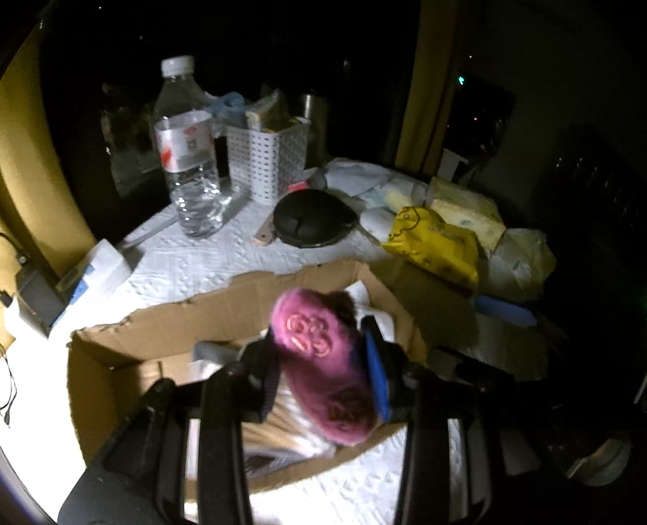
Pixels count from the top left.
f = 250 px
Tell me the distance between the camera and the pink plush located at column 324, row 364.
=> Maybe 0.093 metres.
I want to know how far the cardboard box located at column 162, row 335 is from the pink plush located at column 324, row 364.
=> 0.146 metres or so.
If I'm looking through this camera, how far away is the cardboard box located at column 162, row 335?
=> Its depth is about 0.161 metres.
